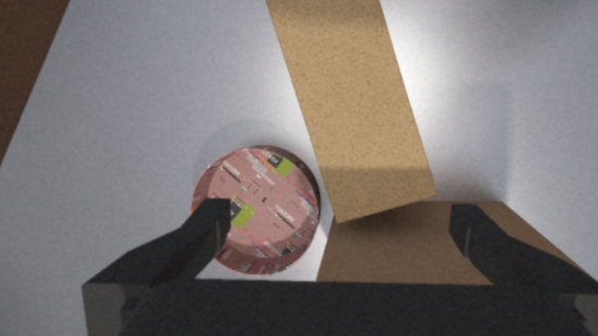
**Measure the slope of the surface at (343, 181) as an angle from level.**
0°

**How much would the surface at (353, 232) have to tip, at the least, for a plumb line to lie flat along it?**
0°

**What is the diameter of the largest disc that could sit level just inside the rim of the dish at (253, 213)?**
10 cm

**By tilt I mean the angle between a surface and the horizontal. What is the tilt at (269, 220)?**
0°

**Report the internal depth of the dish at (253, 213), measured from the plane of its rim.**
3 cm

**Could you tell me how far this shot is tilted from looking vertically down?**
14°

